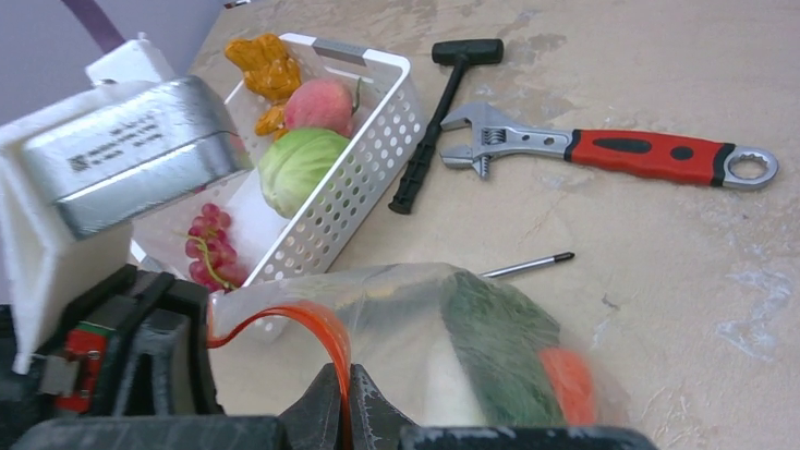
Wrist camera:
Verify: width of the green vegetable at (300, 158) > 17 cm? no
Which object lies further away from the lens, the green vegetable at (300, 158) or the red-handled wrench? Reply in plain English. My answer is the green vegetable.
